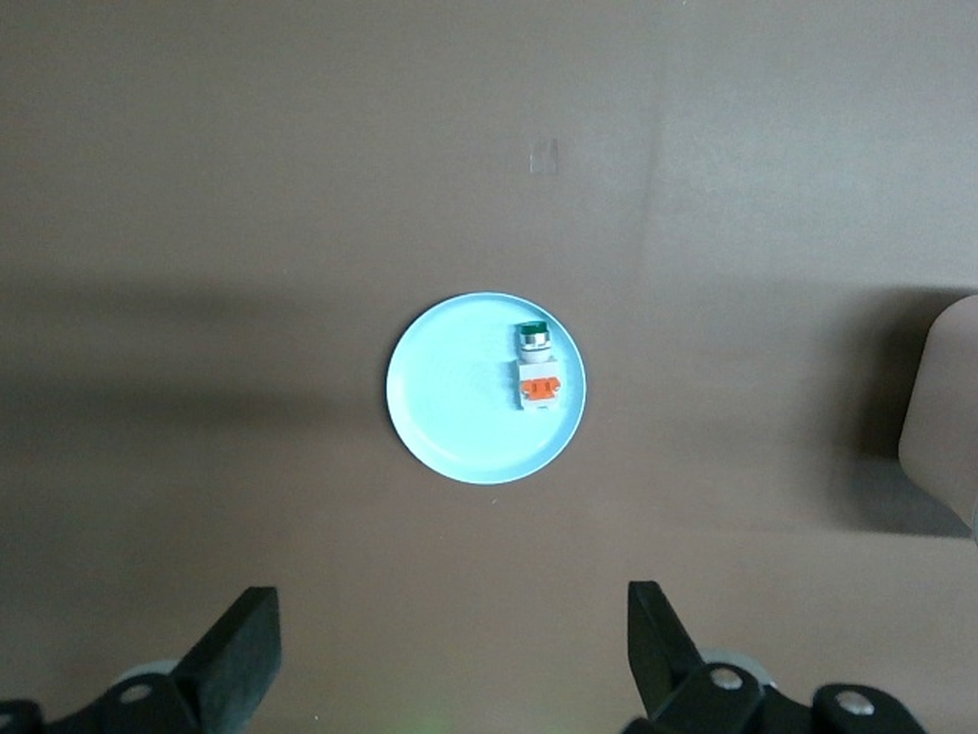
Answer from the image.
For the fingertips to be even with the blue plate at 460,419, the arm must advance 0.403m.
